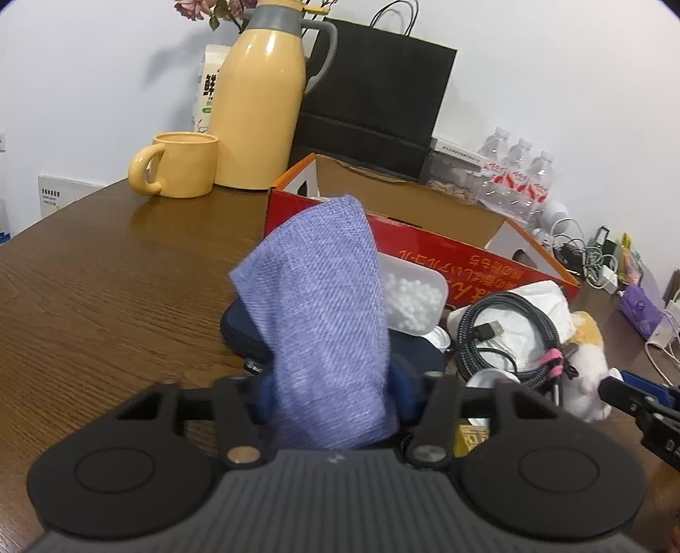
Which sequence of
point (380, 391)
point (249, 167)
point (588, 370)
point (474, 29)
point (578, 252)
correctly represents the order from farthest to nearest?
point (578, 252), point (474, 29), point (249, 167), point (588, 370), point (380, 391)

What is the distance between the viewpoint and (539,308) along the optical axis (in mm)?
235

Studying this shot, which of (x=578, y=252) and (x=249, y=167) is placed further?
(x=578, y=252)

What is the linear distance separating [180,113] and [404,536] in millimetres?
834

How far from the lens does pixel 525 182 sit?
584mm

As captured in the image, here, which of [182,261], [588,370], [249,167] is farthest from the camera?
[249,167]

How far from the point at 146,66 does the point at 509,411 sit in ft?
3.04

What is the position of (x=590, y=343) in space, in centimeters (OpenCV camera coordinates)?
(22.1, 5.2, 21.1)

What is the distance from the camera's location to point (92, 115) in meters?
0.61

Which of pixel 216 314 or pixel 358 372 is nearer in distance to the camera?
pixel 358 372

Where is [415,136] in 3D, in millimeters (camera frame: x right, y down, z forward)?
(137, -263, 512)

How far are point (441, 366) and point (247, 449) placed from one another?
156 mm

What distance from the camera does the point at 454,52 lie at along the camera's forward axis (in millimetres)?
418

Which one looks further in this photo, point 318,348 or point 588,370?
point 588,370

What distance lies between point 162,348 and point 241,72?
0.38m

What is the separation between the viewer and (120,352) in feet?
0.52

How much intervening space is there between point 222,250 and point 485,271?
24.5 centimetres

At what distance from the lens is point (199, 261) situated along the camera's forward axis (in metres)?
0.26

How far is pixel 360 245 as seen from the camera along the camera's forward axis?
0.532 ft

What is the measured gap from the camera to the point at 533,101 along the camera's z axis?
529 mm

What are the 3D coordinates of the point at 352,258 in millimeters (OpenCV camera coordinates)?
(7, -12, 156)

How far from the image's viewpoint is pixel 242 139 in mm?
402

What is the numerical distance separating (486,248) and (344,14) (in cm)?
55.9
